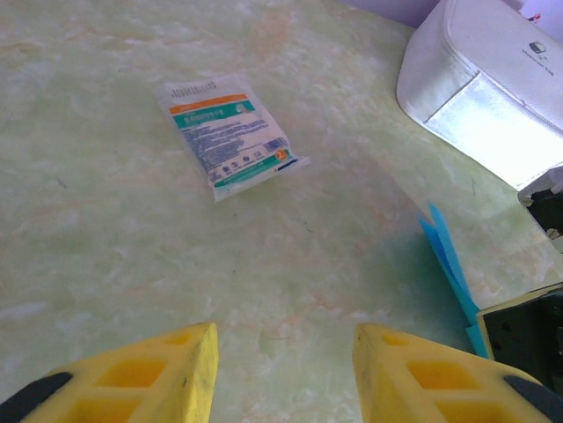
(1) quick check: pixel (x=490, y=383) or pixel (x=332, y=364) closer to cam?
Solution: Going with pixel (x=490, y=383).
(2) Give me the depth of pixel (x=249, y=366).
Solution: Maybe 234 mm.
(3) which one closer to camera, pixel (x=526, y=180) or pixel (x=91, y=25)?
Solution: Pixel (x=91, y=25) is closer.
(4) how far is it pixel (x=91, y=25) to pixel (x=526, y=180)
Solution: About 526 mm, straight-line.
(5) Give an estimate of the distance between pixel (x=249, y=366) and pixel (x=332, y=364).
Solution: My estimate is 65 mm.
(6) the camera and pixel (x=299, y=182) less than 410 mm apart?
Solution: yes
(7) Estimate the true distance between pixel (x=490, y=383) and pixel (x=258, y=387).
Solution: About 197 mm, straight-line.
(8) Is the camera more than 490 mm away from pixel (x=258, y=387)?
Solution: no
